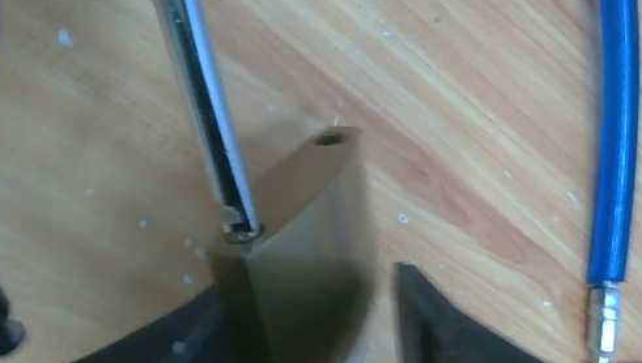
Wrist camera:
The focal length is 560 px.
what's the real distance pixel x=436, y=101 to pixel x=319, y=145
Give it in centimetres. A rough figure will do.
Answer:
6 centimetres
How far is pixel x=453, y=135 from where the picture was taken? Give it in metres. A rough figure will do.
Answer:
0.18 metres
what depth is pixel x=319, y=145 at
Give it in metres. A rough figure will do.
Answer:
0.14 metres
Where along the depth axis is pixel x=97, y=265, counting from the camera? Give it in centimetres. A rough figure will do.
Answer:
14 centimetres
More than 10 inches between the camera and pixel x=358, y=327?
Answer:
No
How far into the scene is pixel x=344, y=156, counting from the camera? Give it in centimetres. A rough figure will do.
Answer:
13 centimetres
